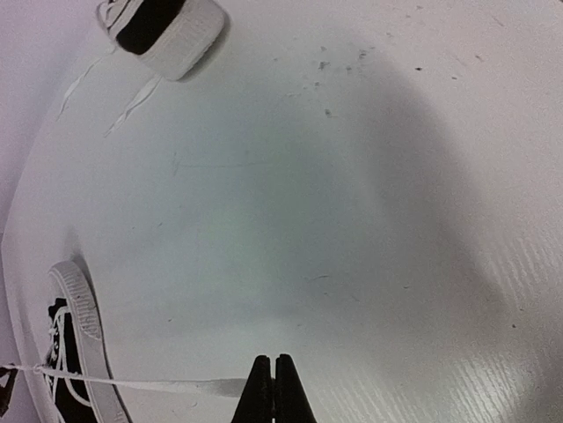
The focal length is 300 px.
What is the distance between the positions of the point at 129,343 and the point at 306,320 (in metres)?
0.193

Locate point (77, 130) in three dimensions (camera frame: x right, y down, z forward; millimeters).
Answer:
(-274, -113, 351)

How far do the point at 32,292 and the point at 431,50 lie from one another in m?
0.682

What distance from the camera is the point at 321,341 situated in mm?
161

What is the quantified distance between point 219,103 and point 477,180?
0.178 meters

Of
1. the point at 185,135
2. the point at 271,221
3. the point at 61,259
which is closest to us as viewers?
the point at 271,221

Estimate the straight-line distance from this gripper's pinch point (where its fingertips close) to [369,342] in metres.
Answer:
0.075

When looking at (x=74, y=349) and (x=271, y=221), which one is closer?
(x=271, y=221)

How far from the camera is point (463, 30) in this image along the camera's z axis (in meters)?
0.129

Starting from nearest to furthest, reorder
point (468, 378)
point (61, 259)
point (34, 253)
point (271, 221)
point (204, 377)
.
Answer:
point (468, 378) < point (271, 221) < point (204, 377) < point (61, 259) < point (34, 253)

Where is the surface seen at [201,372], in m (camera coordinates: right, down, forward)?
(-0.057, 0.122, 0.206)

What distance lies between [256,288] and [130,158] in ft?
0.597

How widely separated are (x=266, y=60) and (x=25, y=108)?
59.8 centimetres

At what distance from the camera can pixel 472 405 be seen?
11.4cm

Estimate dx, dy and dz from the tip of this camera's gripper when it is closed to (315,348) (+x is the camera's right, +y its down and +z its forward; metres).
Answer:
(0.021, 0.028, 0.069)

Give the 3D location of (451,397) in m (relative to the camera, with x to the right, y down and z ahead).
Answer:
(0.093, 0.097, 0.121)

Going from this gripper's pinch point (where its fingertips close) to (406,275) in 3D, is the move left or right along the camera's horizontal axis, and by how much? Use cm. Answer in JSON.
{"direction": "right", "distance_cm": 6.4}

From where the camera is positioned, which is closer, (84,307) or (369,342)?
(369,342)

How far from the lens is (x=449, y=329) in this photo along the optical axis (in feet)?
0.418

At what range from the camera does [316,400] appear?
159mm

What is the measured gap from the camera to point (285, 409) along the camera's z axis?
0.063 meters

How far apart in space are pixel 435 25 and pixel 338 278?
0.519ft

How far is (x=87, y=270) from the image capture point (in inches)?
11.99

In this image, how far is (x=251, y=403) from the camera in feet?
0.216

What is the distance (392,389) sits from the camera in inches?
5.42

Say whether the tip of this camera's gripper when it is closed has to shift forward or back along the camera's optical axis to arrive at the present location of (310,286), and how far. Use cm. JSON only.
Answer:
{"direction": "forward", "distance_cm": 7.4}

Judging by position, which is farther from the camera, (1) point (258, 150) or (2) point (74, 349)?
(2) point (74, 349)
